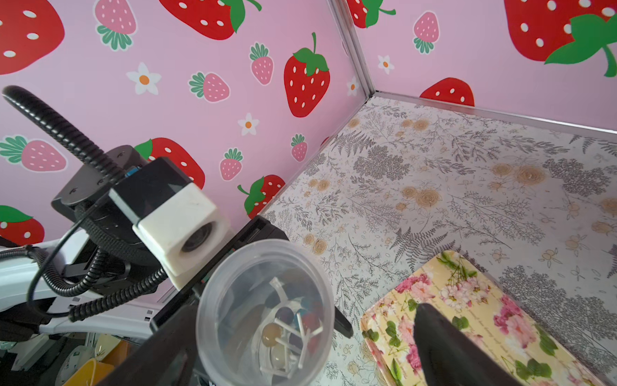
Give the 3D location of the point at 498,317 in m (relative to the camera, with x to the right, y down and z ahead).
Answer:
(0.280, 0.171, 0.355)

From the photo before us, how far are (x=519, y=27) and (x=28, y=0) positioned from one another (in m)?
0.871

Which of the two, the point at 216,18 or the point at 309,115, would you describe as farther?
the point at 309,115

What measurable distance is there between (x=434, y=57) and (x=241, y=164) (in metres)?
0.592

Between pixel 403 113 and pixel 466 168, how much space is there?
25.9 centimetres

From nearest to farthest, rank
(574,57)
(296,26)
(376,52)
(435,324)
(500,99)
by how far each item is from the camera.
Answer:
(435,324) → (574,57) → (500,99) → (296,26) → (376,52)

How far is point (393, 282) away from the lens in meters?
0.455

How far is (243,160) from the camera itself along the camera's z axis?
72.5 centimetres

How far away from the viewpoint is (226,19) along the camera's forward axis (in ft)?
1.817

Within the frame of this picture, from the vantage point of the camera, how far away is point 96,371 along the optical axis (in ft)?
2.036

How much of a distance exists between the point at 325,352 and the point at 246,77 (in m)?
0.656

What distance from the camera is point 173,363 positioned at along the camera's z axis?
0.080 metres

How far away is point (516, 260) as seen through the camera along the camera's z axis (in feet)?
1.254

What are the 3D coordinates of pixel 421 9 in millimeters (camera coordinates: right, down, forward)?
(257, -390, 527)

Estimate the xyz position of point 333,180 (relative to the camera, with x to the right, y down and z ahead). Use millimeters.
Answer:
(73, -36, 686)

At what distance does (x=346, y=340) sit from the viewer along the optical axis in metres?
0.440

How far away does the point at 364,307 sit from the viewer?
455mm

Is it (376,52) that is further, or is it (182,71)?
(376,52)

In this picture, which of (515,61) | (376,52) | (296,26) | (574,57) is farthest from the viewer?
(376,52)

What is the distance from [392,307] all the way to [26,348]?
140.7 centimetres

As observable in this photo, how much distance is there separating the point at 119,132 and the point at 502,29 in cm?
82.8

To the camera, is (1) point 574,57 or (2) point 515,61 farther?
(2) point 515,61

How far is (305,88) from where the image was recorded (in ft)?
2.426
